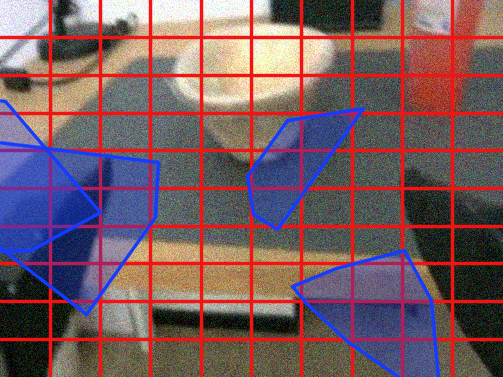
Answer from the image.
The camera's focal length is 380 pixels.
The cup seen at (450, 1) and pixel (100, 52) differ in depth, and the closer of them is the cup seen at (450, 1).
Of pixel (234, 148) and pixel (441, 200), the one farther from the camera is pixel (234, 148).
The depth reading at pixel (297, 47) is 42 centimetres.
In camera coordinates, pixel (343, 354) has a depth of 113 centimetres.
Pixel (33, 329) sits 8 centimetres from the camera.
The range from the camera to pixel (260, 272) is 26 centimetres.
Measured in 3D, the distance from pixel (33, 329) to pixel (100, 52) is 69 centimetres.
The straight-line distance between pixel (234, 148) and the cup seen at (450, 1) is 22 centimetres.
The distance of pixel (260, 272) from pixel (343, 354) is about 97 centimetres.
